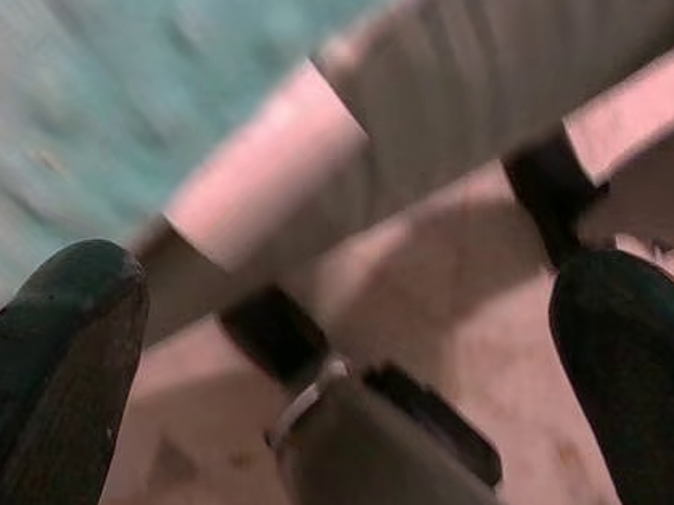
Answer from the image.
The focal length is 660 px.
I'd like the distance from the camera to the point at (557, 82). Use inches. Approximately 9.4 in
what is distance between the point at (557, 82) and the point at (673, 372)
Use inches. Approximately 7.3 in
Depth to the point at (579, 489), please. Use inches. Approximately 29.3 in
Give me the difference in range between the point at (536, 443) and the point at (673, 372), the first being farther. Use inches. Approximately 25.9 in
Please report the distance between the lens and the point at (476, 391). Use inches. Approximately 28.0 in
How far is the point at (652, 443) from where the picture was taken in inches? Approximately 3.1 in
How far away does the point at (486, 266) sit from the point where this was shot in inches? Approximately 27.4 in
